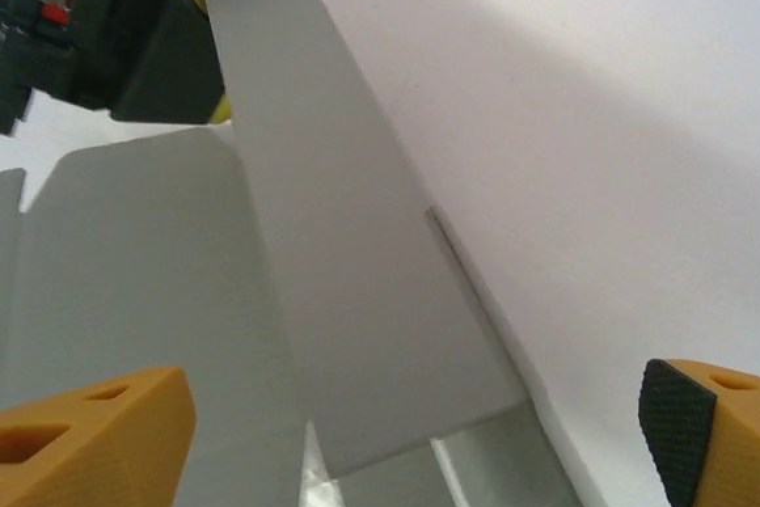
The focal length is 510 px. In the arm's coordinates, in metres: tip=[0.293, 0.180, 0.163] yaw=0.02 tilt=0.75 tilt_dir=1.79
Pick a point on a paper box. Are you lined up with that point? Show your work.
Paper box: at (341, 265)
Going straight down, the gripper lands at: (431, 390)
Error right in the image ≈ -0.021 m
Error up in the image ≈ 0.025 m
Image right, in the arm's axes = (cos(yaw), sin(yaw)) = (cos(0.02), sin(0.02)) = (1.000, 0.020)
Image up, in the arm's axes = (-sin(yaw), cos(yaw)) = (-0.020, 1.000)
Move = error right × image right + error up × image up = -0.021 × (1.000, 0.020) + 0.025 × (-0.020, 1.000) = (-0.022, 0.025) m
Goal = tip + move = (0.293, 0.180) + (-0.022, 0.025) = (0.271, 0.205) m
Length of the move = √((-0.022)² + 0.025²) = 0.033 m
Lined up (within 0.02 m)? 0.033 ≥ 0.02, so no
